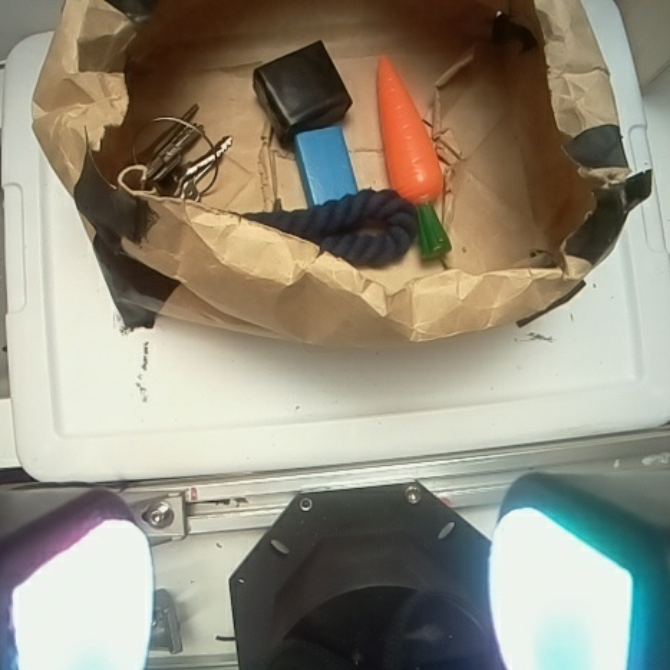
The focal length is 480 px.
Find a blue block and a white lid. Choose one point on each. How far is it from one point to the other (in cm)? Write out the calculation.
Blue block: at (329, 164), depth ≈ 27.5 cm
White lid: at (343, 389), depth ≈ 28.0 cm
Offset in the image plane ≈ 13.2 cm
Depth offset = 28.0 - 27.5 = 0.5 cm
Total distance = sqrt(offset in the image plane^2 + depth offset^2) = sqrt(13.2^2 + 0.5^2) = 13.2 cm
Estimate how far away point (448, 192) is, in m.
0.285
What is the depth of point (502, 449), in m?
0.277
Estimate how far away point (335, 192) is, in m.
0.274
